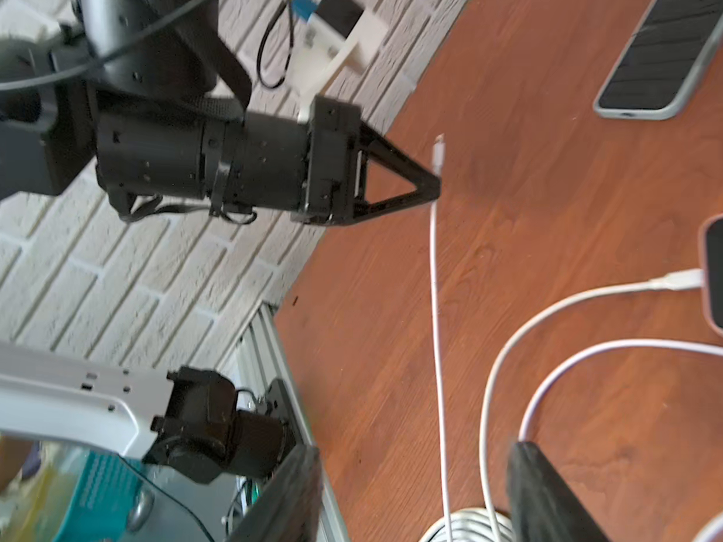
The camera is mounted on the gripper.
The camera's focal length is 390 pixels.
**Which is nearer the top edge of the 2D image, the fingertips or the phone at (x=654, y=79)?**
The phone at (x=654, y=79) is nearer the top of the 2D image than the fingertips.

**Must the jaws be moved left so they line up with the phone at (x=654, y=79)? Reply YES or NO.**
NO

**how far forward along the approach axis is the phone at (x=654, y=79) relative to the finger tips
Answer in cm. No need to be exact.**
Looking down the gripper's axis, the fingertips are behind the phone at (x=654, y=79) by 28 cm.

